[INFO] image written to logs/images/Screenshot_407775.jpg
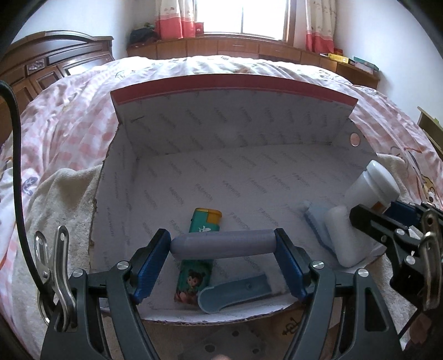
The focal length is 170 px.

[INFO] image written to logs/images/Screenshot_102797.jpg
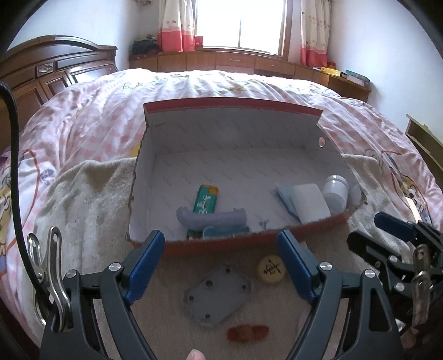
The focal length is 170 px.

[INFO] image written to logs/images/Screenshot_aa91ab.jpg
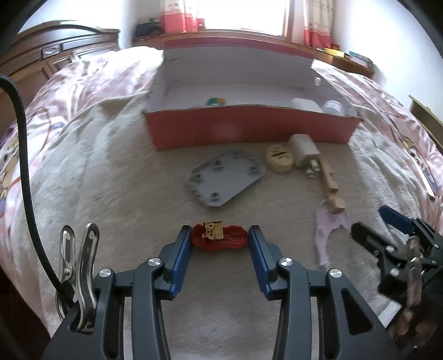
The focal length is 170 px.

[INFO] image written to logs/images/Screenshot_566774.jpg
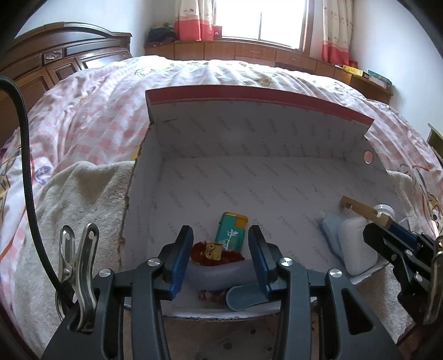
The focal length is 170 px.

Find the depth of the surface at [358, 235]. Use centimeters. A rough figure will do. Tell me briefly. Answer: I'd say 11 cm.
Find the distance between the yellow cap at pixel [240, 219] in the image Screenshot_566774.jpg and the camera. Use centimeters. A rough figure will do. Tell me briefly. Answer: Its depth is about 14 cm.
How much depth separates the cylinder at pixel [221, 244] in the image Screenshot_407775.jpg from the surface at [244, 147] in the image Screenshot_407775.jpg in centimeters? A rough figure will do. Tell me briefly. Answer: Estimated 10 cm.
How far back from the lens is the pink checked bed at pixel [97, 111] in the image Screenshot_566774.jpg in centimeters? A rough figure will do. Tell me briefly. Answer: Close to 32 cm.
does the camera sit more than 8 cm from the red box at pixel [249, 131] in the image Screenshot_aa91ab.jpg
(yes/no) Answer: yes
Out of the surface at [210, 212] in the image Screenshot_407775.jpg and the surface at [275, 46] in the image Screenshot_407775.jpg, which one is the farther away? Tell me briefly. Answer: The surface at [275, 46] in the image Screenshot_407775.jpg is further.
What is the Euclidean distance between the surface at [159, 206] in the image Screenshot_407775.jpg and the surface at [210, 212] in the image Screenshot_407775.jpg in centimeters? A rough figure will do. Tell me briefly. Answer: My estimate is 5 cm.
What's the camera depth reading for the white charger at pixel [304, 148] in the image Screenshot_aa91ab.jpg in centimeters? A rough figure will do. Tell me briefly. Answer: 15 cm or so.
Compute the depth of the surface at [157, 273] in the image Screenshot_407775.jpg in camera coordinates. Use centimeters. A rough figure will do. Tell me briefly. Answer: About 8 cm.
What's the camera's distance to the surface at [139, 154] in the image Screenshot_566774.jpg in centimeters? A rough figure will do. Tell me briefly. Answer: Approximately 13 cm.
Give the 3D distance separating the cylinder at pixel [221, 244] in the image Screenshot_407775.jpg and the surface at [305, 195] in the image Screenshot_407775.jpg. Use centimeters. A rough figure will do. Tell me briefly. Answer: It comes to 11 cm.
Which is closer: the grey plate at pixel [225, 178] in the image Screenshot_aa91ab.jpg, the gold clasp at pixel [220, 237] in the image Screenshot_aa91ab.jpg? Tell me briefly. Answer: Going with the gold clasp.
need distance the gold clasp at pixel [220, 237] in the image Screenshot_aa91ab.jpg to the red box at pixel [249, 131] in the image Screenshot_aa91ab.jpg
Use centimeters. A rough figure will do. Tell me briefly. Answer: Somewhere around 11 cm.
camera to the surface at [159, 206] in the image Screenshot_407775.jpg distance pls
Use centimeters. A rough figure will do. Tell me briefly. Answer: Somewhere near 15 cm.
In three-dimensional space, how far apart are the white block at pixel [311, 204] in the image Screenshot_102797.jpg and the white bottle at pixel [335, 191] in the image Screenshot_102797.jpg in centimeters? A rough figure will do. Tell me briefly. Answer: ~4 cm
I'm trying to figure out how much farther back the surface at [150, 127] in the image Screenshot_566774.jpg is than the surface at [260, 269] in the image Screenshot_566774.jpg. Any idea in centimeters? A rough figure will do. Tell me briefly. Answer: Estimated 7 cm.
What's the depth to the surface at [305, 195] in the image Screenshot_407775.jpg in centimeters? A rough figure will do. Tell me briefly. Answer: The depth is 16 cm.
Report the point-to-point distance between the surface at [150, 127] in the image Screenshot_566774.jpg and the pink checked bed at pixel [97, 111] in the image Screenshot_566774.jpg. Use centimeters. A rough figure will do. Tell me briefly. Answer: It comes to 34 cm.
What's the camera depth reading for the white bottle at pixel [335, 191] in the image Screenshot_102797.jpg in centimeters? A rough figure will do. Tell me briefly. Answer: I'd estimate 18 cm.
